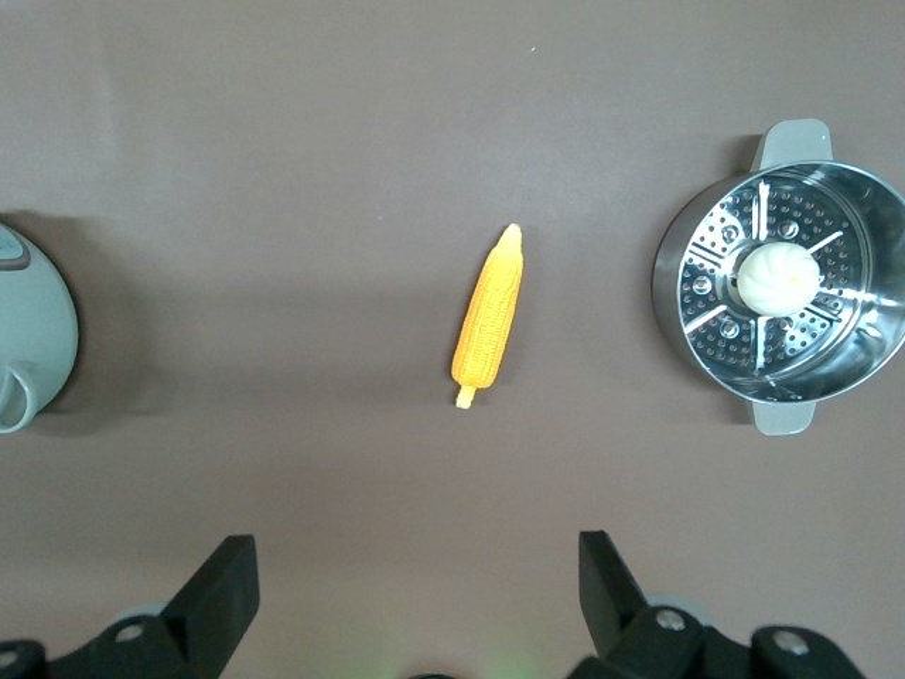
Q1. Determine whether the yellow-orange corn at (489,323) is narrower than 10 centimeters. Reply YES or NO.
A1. YES

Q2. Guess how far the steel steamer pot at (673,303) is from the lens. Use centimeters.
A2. About 54.9 centimeters.

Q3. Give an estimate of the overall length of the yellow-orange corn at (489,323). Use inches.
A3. Roughly 8.4 inches at its longest.

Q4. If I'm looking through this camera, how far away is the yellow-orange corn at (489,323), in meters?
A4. Maybe 0.590 meters.

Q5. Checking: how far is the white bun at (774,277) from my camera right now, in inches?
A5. It's roughly 22.0 inches from the lens.

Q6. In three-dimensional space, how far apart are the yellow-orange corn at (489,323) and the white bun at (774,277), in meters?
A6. Just about 0.296 meters.

